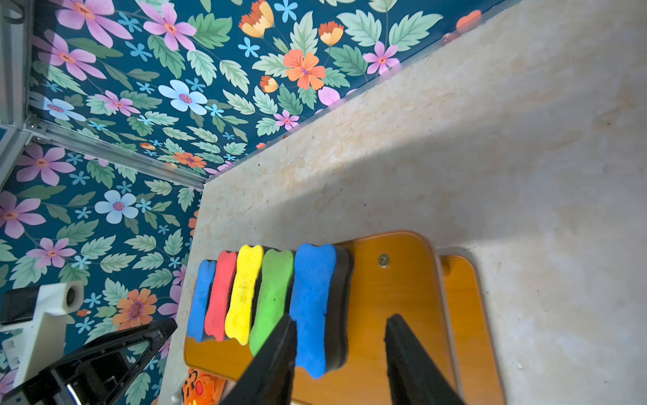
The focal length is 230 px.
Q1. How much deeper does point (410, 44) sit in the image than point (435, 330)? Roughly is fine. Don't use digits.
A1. Twenty-five centimetres

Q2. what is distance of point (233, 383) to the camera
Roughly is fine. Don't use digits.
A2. Forty-two centimetres

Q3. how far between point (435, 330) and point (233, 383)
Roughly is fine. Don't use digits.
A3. Forty-six centimetres

